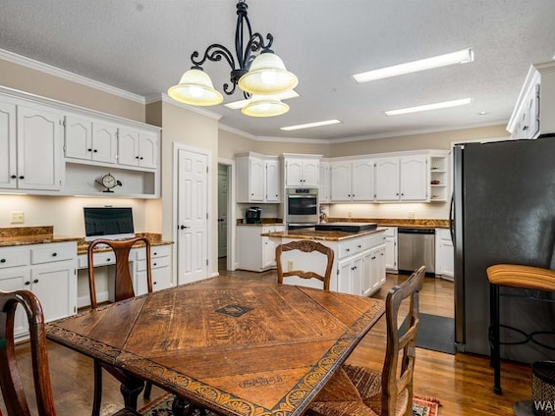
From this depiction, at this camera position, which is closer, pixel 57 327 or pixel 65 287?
pixel 57 327

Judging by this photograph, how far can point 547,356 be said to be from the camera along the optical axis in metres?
2.54

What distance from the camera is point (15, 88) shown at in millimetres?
3159

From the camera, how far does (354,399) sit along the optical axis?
4.35ft

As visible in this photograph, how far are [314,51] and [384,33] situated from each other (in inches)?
25.7

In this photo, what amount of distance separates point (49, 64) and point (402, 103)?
4498 mm

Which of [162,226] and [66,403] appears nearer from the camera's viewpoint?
[66,403]

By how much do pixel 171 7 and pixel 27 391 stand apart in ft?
9.53

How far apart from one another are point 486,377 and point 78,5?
163 inches

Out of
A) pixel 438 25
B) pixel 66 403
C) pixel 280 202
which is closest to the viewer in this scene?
pixel 66 403

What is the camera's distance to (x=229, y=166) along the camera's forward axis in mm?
6342

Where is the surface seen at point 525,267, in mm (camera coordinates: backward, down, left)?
(-2369, 424, -1762)

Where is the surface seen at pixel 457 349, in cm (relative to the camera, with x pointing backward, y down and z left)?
(-286, 123, -155)

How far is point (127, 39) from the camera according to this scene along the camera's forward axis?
9.56 ft

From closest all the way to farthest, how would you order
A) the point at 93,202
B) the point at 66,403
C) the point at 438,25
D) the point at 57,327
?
the point at 57,327 → the point at 66,403 → the point at 438,25 → the point at 93,202

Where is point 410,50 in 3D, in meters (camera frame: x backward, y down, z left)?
(-3.19, -1.53, -1.28)

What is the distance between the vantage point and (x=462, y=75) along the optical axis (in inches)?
150

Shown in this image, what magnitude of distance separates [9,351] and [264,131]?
20.2ft

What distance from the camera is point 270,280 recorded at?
5.45 metres

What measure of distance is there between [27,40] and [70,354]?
283cm

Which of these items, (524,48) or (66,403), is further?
(524,48)

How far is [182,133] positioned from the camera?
4634 mm

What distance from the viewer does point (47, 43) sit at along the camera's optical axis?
2.95 meters
